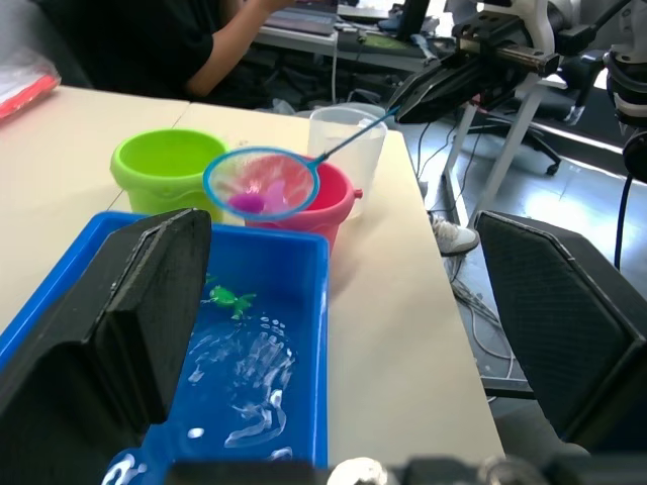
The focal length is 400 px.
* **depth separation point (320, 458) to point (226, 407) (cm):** 7.0
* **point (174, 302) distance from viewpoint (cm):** 7.3
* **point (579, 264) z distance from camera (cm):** 6.7
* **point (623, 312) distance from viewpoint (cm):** 5.8
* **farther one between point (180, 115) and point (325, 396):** point (180, 115)
